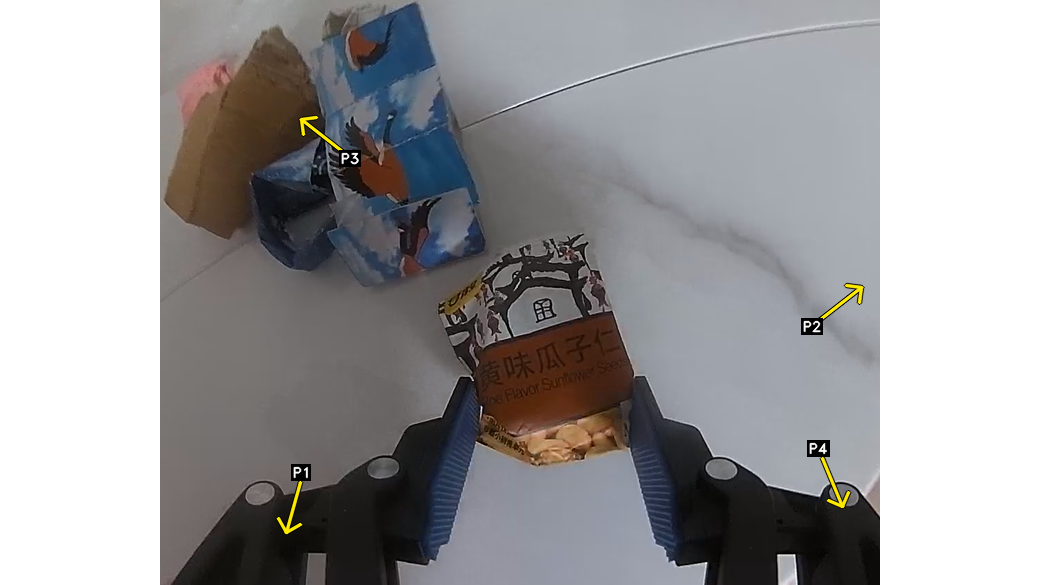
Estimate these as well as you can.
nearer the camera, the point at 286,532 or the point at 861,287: the point at 286,532
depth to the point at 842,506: 61 millimetres
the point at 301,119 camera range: 160 millimetres
